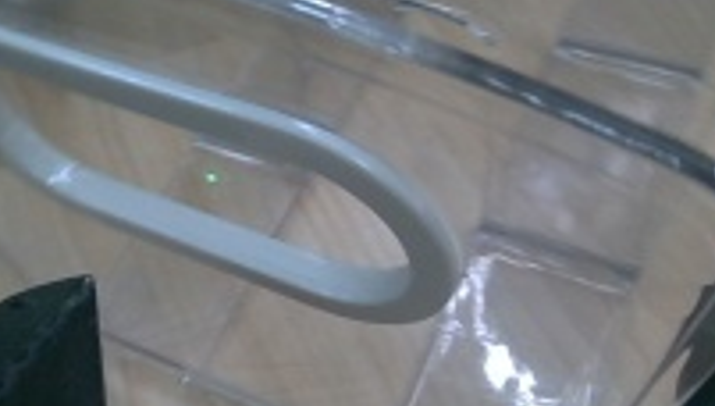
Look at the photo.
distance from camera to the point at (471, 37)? Roughly 28.0 cm
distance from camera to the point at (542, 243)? Roughly 23.0 cm
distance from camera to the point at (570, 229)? Roughly 23.2 cm
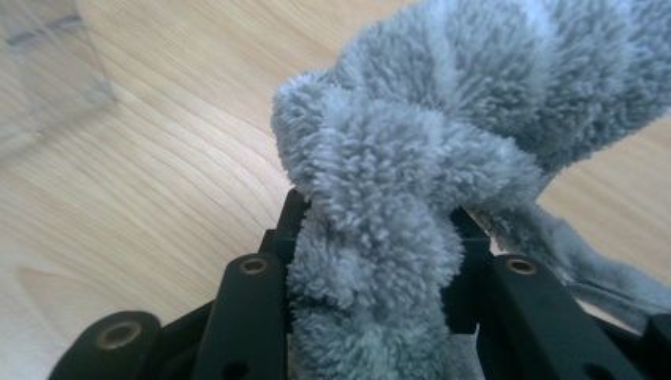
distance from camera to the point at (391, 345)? Roughly 6.8 cm
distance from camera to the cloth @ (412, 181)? Roughly 6.8 cm
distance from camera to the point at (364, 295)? Roughly 6.8 cm
